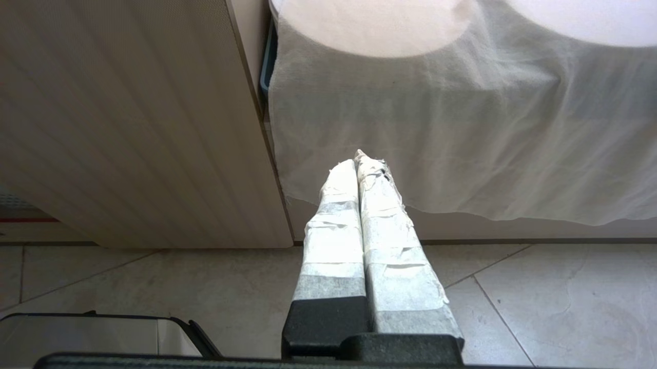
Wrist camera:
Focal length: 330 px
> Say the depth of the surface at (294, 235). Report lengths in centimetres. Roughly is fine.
65cm
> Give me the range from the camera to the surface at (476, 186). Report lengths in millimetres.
476mm
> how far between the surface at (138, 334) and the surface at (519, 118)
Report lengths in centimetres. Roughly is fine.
54cm
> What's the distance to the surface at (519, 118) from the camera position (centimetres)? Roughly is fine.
37cm
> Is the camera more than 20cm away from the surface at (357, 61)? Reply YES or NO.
YES
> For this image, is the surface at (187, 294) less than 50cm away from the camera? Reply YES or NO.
NO
